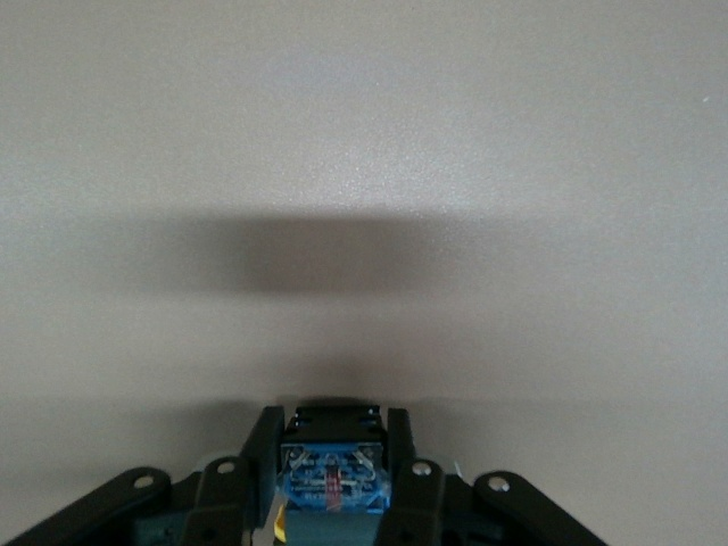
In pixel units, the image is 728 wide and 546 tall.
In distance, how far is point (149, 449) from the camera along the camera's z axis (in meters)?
0.167

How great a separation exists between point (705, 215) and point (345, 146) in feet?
0.438

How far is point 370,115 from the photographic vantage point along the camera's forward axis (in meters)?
0.154

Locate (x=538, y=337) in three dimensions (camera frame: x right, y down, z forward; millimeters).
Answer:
(64, 23, 164)

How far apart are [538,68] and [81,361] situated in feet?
0.646

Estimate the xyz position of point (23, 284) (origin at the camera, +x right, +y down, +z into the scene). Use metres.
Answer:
(-0.126, 0.004, 0.159)

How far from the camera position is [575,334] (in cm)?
16.4

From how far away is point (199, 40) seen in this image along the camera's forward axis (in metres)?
0.151

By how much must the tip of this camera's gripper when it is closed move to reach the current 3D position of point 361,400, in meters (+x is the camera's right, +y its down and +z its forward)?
(0.009, -0.012, 0.002)

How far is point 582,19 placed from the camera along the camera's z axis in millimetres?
151

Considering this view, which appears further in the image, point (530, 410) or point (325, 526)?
point (530, 410)

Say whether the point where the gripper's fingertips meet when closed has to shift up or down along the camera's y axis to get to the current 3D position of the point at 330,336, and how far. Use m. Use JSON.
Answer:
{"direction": "up", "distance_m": 0.037}

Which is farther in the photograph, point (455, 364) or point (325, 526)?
point (455, 364)

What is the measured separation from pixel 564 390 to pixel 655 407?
1.43 inches

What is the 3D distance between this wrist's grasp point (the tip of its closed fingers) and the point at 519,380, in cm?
7.1

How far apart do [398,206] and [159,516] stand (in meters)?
0.116

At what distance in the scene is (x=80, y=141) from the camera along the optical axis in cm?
15.4

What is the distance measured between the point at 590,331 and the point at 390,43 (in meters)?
0.127

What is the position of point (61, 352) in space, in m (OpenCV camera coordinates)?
(-0.114, 0.029, 0.162)

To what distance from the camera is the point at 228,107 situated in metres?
0.153

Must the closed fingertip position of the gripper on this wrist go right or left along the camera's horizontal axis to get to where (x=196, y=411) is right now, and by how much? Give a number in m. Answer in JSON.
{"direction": "left", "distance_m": 0.054}

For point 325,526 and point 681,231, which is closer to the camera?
point 325,526

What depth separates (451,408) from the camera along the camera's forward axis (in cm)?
16.6

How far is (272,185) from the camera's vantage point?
0.513 ft

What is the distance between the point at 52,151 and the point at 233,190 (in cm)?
6.5
